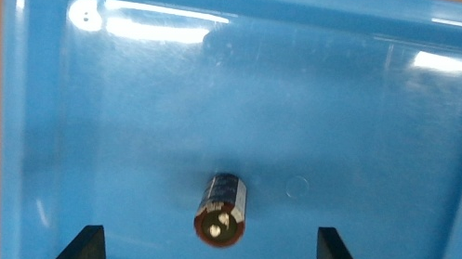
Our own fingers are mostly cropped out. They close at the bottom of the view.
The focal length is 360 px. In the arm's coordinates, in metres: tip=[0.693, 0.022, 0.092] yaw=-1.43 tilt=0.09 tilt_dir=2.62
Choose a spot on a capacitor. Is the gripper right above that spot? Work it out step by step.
Capacitor: pixel (218, 222)
Spot straight below the gripper: (220, 205)
Error right in the picture ≈ -0.001 m
Error up in the picture ≈ -0.009 m
Picture right, in the arm's axes = (cos(yaw), sin(yaw)) = (cos(-1.43), sin(-1.43)) = (0.140, -0.990)
Picture up, in the arm's axes = (-sin(yaw), cos(yaw)) = (0.990, 0.140)
Move = error right × picture right + error up × picture up = -0.001 × (0.140, -0.990) + (-0.009) × (0.990, 0.140) = (-0.009, 0.000) m
Target = tip + move = (0.693, 0.022) + (-0.009, 0.000) = (0.684, 0.022) m
Length of the move = √((-0.009)² + 0.000²) = 0.009 m
Lined up (within 0.02 m)? 0.009 < 0.02, so yes
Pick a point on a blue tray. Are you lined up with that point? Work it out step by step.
Blue tray: pixel (363, 109)
Spot straight below the gripper: (220, 205)
Error right in the picture ≈ 0.093 m
Error up in the picture ≈ 0.048 m
Picture right, in the arm's axes = (cos(yaw), sin(yaw)) = (cos(-1.43), sin(-1.43)) = (0.140, -0.990)
Picture up, in the arm's axes = (-sin(yaw), cos(yaw)) = (0.990, 0.140)
Move = error right × picture right + error up × picture up = 0.093 × (0.140, -0.990) + 0.048 × (0.990, 0.140) = (0.061, -0.085) m
Target = tip + move = (0.693, 0.022) + (0.061, -0.085) = (0.754, -0.063) m
Length of the move = √(0.061² + (-0.085)²) = 0.105 m
Lined up (within 0.02 m)? 0.105 ≥ 0.02, so no
